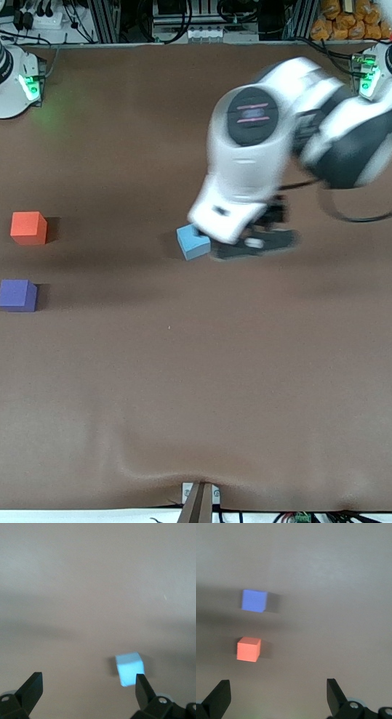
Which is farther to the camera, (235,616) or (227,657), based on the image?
(227,657)

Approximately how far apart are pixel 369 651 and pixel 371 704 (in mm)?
225

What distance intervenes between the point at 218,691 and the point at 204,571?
504mm

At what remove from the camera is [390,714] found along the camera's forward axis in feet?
0.30

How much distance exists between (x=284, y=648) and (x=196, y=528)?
1.545 ft

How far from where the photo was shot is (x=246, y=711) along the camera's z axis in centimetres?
65.4

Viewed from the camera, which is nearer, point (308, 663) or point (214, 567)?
point (214, 567)

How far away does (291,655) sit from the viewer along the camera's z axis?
0.59 m

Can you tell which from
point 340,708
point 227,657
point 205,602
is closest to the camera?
point 340,708

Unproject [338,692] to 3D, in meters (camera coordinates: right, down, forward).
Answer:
(0.033, 0.054, 0.121)

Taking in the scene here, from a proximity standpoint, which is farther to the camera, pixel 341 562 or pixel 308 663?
pixel 308 663

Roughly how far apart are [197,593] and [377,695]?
2.442ft

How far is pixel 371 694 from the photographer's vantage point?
618mm

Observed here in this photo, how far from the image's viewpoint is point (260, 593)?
47.2cm

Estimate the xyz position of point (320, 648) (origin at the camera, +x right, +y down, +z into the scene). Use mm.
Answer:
(94, 96, 576)

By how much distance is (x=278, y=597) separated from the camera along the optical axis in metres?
0.53

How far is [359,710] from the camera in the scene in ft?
0.32

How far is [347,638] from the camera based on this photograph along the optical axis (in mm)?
564

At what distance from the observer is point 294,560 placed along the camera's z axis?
0.50m

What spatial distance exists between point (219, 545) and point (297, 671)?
0.50m

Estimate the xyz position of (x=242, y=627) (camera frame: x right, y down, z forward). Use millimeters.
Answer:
(-180, 23, 563)

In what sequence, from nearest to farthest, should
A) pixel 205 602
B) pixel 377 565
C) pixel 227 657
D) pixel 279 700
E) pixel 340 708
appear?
pixel 340 708 < pixel 377 565 < pixel 205 602 < pixel 227 657 < pixel 279 700

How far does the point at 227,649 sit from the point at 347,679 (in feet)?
1.49
